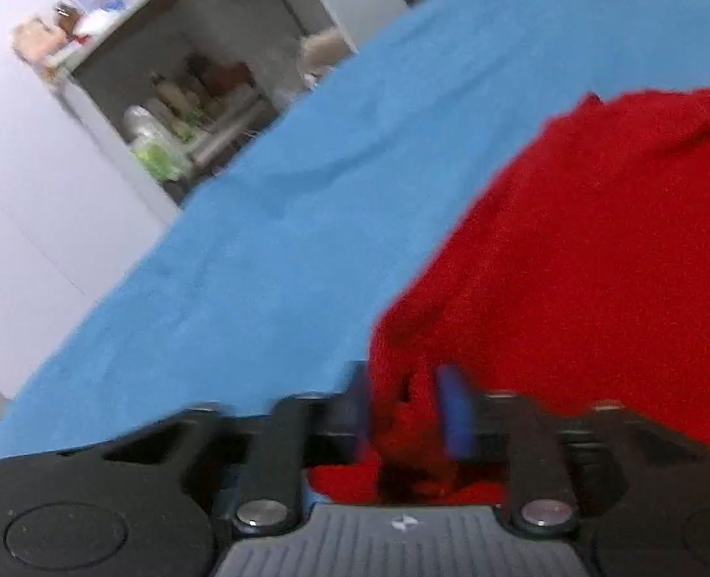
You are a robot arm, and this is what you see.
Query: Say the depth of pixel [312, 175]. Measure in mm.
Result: 399 millimetres
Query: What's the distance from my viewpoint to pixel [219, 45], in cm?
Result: 98.1 centimetres
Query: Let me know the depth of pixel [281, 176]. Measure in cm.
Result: 42.8 centimetres
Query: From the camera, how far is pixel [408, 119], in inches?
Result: 15.4 inches
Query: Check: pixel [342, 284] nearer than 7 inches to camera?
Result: No
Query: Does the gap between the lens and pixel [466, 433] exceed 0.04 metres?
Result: Yes
